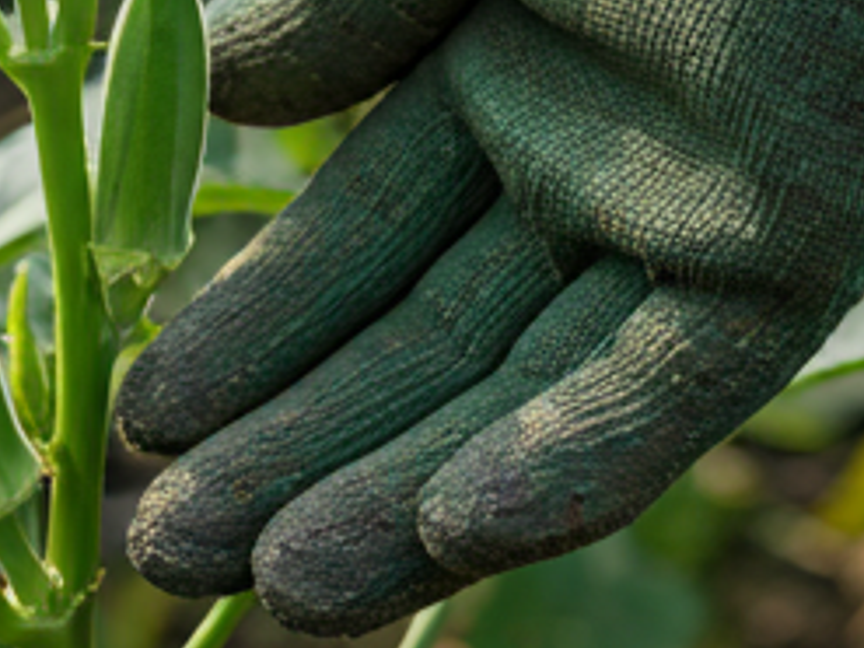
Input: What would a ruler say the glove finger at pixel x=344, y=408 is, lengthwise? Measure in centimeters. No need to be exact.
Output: Around 9 centimeters long.
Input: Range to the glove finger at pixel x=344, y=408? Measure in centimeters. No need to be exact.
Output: I'd estimate 54 centimeters.
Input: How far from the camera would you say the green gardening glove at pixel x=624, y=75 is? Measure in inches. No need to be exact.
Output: That's 22 inches.
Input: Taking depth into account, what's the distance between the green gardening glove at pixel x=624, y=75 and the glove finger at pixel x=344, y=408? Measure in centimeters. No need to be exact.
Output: I get 8 centimeters.
